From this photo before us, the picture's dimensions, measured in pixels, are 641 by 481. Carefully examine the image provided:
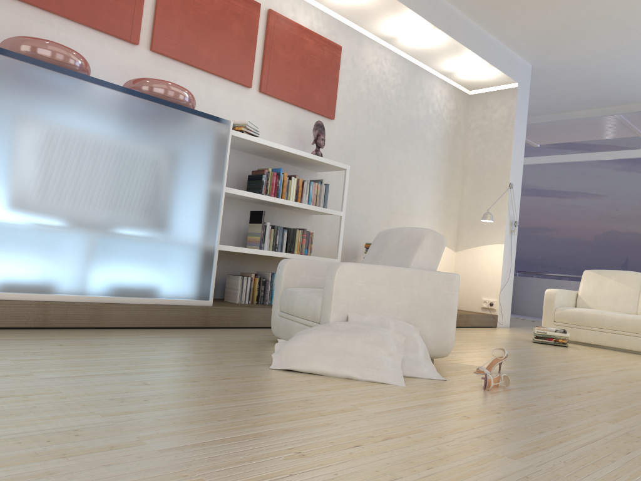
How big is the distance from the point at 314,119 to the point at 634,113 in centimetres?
591

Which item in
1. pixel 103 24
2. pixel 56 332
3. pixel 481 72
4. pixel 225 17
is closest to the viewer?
pixel 56 332

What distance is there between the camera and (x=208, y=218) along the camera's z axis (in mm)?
4071

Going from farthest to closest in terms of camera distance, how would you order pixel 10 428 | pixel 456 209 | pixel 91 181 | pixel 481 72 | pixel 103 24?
pixel 456 209
pixel 481 72
pixel 103 24
pixel 91 181
pixel 10 428

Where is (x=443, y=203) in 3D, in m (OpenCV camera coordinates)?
(1.66, -0.49, 7.47)

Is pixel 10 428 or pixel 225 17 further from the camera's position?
pixel 225 17

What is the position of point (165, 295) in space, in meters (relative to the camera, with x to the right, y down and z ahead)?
(-1.07, 0.38, 3.85)

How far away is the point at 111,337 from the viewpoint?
324 cm

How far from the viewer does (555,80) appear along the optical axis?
26.4 ft

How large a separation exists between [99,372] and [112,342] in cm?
78

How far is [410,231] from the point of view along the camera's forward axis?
11.9 feet

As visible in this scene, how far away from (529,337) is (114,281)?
454 centimetres

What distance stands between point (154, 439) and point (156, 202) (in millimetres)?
2452

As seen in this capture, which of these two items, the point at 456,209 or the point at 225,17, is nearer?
the point at 225,17

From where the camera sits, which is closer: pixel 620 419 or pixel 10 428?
pixel 10 428

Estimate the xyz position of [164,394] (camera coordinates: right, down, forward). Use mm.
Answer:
(-577, 570, 2059)

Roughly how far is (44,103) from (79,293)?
115cm

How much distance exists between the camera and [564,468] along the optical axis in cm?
167

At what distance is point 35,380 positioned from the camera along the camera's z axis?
2.06 m

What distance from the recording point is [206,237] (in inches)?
160

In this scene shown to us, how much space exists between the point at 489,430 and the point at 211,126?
2914mm

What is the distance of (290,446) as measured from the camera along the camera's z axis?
5.27ft

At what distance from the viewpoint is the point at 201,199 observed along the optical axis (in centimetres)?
402
